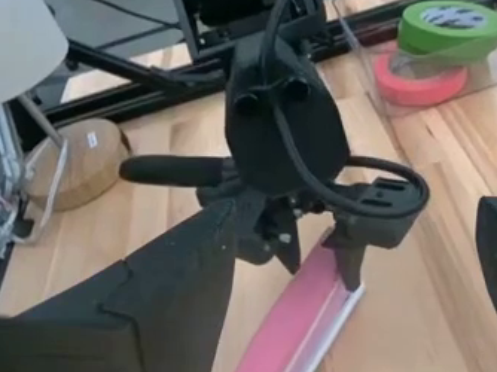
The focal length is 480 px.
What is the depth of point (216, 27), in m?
0.284
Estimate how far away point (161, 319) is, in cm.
6.5
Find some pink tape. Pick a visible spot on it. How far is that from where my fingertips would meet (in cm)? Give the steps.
Where the fingertips would meet: at (361, 218), depth ≈ 10.9 cm
Pink tape: at (409, 93), depth ≈ 59.4 cm
Ahead = object depth − fingertip depth = 59.4 − 10.9 = 48.5 cm
Right of the fingertips ≈ 10.7 cm
Down from the fingertips ≈ -7.1 cm
Distance = √(ahead² + right² + down²) = √(48.5² + 10.7² + (-7.1)²) = 50.2 cm
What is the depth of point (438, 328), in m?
0.401
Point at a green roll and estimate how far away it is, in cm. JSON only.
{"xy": [448, 29], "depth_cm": 57.0}
